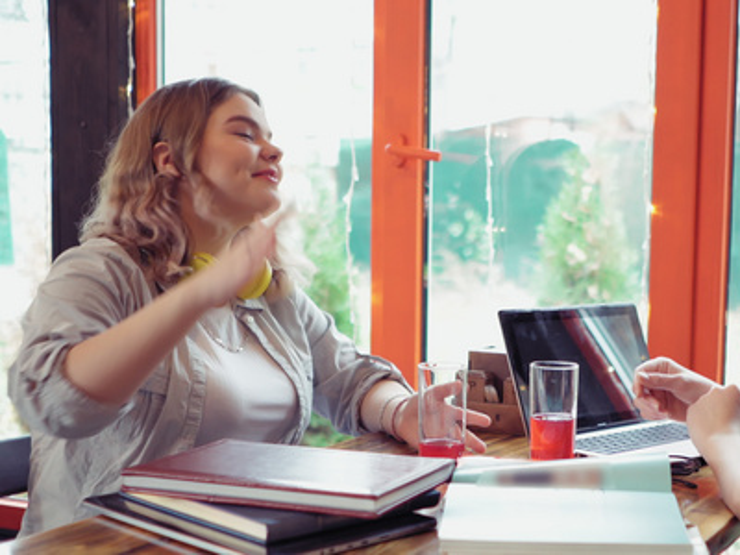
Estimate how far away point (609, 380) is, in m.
1.674
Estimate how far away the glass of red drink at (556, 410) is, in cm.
136.2
